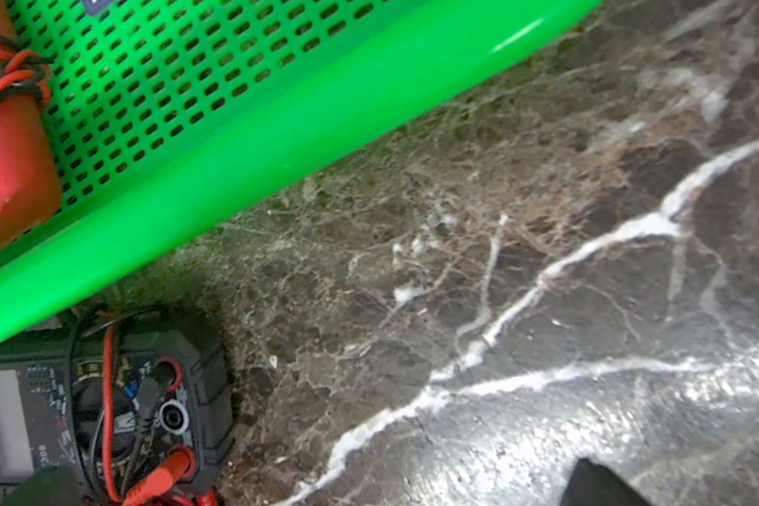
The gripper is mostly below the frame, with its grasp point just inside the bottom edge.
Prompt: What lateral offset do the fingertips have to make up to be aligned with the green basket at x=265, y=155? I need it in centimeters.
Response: 1.2 centimeters left

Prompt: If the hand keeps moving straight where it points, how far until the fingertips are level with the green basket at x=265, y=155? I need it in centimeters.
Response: Roughly 3.9 centimeters

